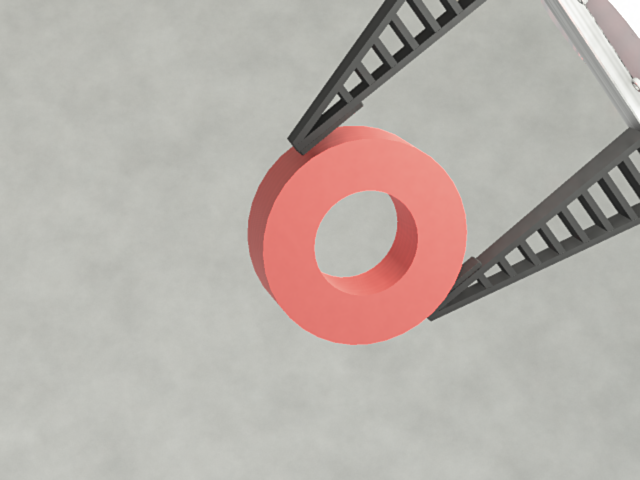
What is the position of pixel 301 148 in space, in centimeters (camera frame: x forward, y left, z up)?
(46.7, 0.5, 2.6)

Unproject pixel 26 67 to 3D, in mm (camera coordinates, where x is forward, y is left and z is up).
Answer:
(1934, 352, 207)

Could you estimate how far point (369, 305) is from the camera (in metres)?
0.479

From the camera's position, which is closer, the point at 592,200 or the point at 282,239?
the point at 282,239

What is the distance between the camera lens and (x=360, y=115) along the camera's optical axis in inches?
75.35

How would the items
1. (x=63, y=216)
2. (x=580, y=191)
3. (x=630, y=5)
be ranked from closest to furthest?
(x=630, y=5) → (x=580, y=191) → (x=63, y=216)

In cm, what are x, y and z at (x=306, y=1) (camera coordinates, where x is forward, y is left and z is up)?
(199.6, 1.7, 29.5)

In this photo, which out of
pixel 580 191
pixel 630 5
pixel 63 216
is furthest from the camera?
pixel 63 216

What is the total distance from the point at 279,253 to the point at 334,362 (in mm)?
1292

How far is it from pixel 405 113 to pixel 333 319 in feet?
4.770

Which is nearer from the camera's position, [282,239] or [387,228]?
[282,239]

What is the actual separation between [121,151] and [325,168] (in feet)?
4.711

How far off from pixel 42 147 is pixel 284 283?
4.749 feet

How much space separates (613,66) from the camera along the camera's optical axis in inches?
19.06

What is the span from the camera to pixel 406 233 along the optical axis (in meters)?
0.488

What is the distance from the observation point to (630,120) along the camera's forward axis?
499 mm

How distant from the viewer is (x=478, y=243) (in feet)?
6.009

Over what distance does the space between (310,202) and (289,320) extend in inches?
51.74

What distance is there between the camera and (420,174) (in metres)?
0.473

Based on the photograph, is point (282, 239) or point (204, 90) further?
point (204, 90)

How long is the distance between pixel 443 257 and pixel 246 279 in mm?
1323

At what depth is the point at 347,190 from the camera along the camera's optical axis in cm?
46.8

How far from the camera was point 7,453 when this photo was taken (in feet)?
5.538
